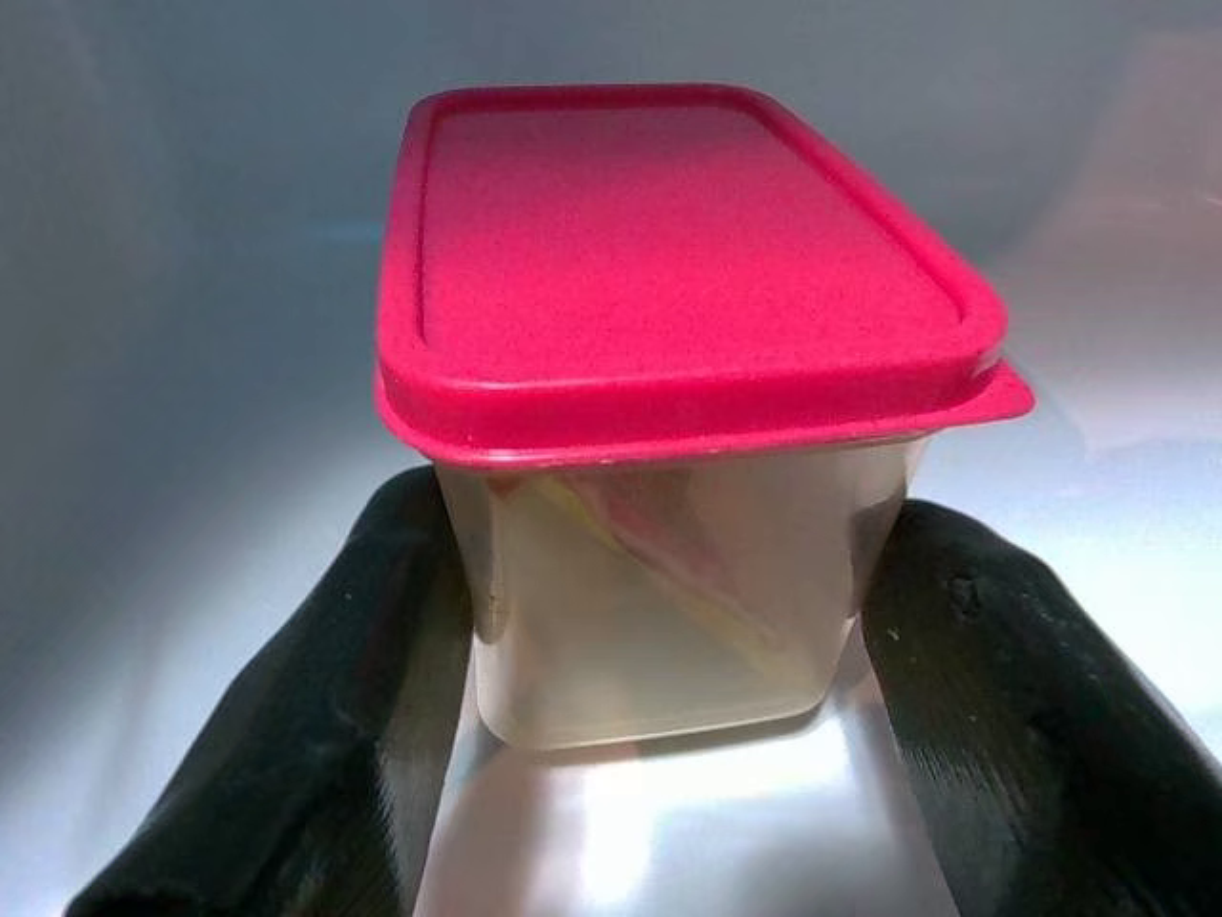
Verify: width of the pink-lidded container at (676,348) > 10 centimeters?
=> no
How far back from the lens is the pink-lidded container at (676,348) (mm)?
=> 72 millimeters
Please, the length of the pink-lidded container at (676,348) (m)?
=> 0.099 meters
